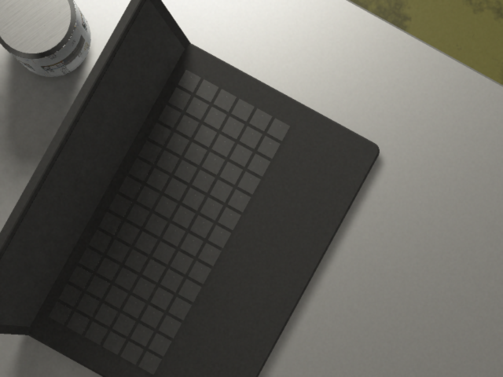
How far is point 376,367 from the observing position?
3.879 ft

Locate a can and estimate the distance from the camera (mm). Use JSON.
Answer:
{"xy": [45, 34], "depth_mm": 1092}

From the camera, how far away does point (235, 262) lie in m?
1.18

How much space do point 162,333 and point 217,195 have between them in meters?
0.14

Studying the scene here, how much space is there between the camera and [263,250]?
3.863 feet

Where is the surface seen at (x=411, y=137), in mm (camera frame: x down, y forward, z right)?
(-48, 1196, 151)

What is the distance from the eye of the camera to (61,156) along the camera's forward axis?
101.1 cm

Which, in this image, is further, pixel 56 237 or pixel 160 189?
pixel 160 189

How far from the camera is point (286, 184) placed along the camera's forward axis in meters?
1.18

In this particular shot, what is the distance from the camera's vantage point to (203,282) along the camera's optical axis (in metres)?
1.17

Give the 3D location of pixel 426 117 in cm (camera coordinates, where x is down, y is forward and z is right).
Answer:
(-6.7, 119.8, 16.5)

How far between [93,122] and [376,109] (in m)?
0.29

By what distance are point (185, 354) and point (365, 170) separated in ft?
0.79

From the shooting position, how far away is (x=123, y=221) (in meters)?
1.18

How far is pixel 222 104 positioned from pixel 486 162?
255 millimetres

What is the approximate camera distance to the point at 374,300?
1.19 m

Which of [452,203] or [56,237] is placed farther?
[452,203]
